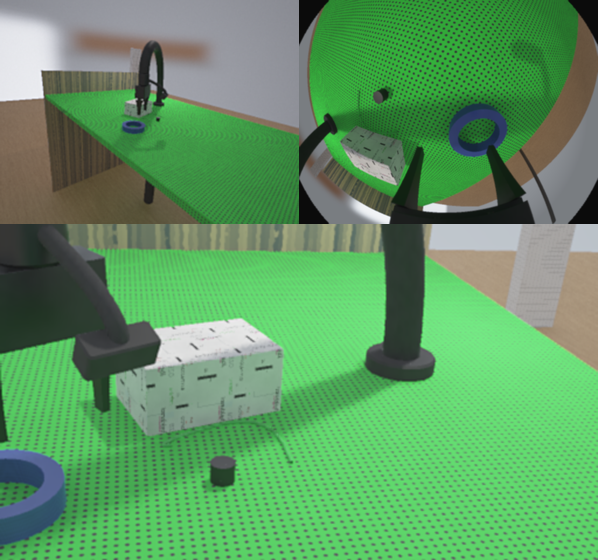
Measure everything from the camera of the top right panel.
Is the spot at pixel (342, 99) nearer to the camera than the spot at pixel (471, 46), or the other way round?
Answer: the spot at pixel (471, 46)
Camera distance of the box located at (375, 154) in centimetres? Roughly is fine.
Answer: approx. 15 centimetres
The spot at pixel (346, 102) and the spot at pixel (364, 59): which one is nearer to the camera?
Answer: the spot at pixel (364, 59)
How far away does the cap located at (380, 95) sit from the point where this was shot in centimetres? Roughly is fine.
Answer: approx. 14 centimetres
